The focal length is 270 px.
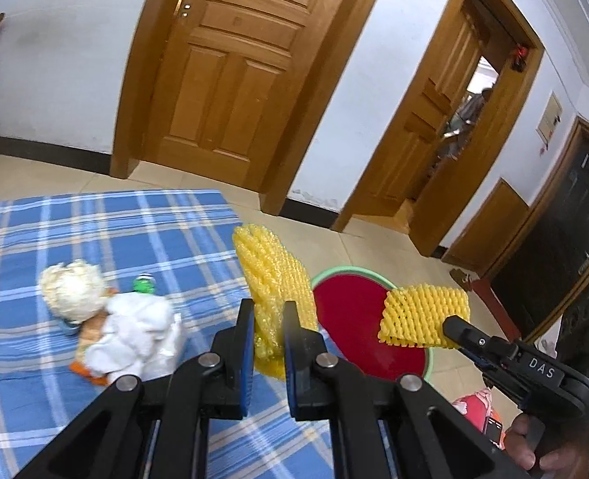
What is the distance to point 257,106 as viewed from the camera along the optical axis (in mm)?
1341

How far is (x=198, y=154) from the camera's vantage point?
1.45 metres

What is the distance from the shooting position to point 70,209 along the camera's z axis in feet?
0.89

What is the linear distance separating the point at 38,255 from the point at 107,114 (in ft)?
3.87

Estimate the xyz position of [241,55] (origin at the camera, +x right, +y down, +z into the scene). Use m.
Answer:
(-0.253, -0.947, 1.147)

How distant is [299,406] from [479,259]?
276.8 cm

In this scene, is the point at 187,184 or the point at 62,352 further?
the point at 187,184

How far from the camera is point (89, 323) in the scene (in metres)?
0.17

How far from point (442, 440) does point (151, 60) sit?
1.47 m

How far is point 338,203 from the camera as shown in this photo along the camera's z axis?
1.58 metres

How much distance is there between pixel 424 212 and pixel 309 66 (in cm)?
150.5

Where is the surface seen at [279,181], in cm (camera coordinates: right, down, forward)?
(-8.0, -30.4, 141.6)

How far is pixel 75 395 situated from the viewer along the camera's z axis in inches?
5.39

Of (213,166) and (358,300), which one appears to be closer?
(358,300)

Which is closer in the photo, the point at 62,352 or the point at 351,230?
the point at 62,352

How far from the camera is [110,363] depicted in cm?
14.5

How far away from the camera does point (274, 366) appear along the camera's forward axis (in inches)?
4.20

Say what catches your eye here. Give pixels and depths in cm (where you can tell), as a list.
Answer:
- counter [10, 366]
- closed wooden door [231, 64]: 117.3 cm
- yellow foam fruit net [273, 286]
- cream crumpled ball [72, 284]: 15.2 cm
